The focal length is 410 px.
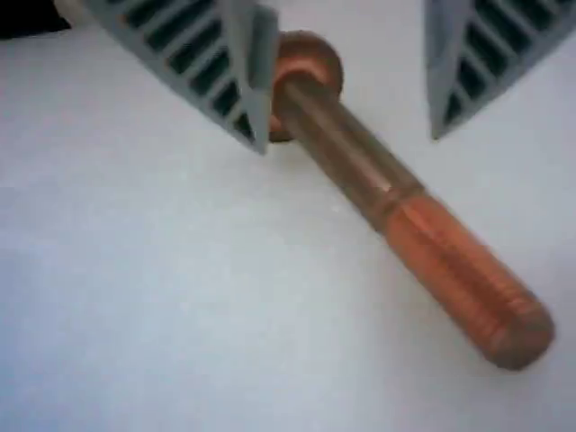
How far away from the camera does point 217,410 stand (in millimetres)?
166

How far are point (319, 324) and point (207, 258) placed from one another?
58mm

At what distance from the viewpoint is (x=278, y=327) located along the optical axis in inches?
7.03

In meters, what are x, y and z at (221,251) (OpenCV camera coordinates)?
(-0.026, 0.019, 0.186)

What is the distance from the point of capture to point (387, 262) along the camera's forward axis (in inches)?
7.11

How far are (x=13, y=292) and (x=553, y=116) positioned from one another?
242mm

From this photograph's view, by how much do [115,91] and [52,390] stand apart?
0.133m

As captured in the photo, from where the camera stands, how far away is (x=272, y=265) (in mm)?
184

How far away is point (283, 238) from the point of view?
0.603ft

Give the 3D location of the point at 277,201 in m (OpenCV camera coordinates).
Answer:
(0.000, -0.004, 0.176)

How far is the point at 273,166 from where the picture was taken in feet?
0.569

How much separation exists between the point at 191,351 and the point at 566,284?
16.7 centimetres

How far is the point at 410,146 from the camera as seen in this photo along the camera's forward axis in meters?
0.163

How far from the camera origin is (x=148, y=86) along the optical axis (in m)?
0.174

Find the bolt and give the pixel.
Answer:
[404, 225]
